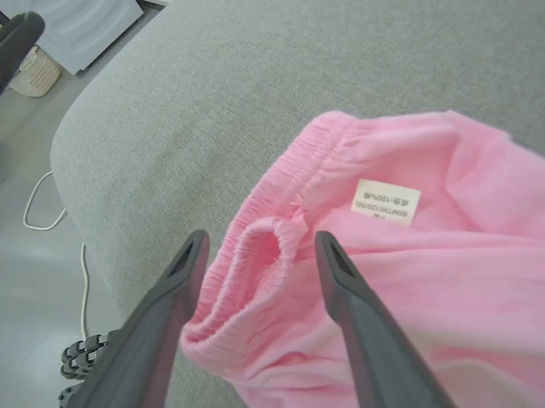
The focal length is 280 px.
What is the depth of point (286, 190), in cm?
13.4
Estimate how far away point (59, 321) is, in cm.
77.2
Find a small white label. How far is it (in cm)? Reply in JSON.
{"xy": [384, 200], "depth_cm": 12.3}
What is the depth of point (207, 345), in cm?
12.1
